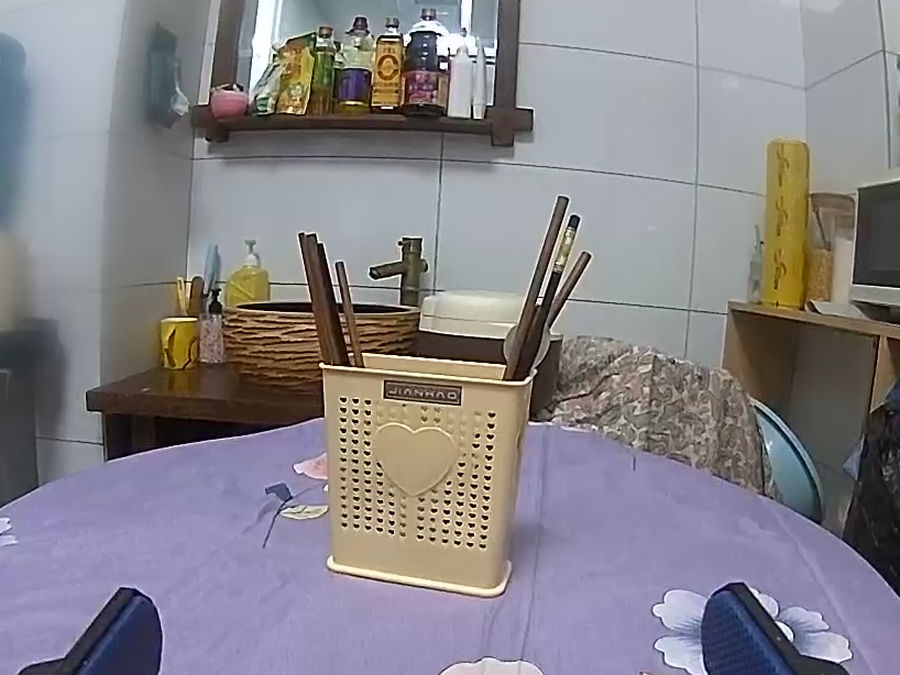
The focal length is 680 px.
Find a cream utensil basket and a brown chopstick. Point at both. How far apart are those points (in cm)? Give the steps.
Cream utensil basket: pixel (419, 435), depth ~ 44.8 cm
Brown chopstick: pixel (512, 371), depth ~ 44.7 cm
Difference across the image ~ 7.5 cm
Depth difference = 44.8 - 44.7 = 0.1 cm
Straight-line distance = sqrt(difference across the image**2 + depth difference**2) = sqrt(7.5**2 + 0.1**2) = 7.5 cm
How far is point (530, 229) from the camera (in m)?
1.471
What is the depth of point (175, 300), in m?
1.464
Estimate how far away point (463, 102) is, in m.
1.352
